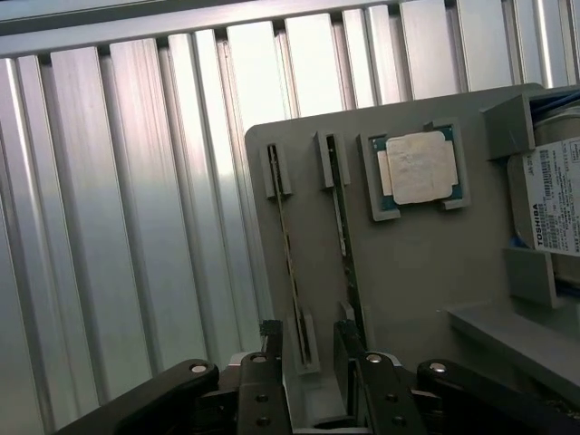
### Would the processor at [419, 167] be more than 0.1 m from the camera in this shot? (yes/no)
yes

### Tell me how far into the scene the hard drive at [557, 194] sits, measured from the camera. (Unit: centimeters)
Roughly 19.3 cm from the viewpoint.

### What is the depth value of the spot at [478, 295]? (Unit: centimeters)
Close to 24.1 cm.

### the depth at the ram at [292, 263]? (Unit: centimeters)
Roughly 23.5 cm from the viewpoint.

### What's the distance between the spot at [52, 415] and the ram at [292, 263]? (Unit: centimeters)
I'd say 19.7 cm.

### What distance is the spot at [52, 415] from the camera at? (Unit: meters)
0.243 m.

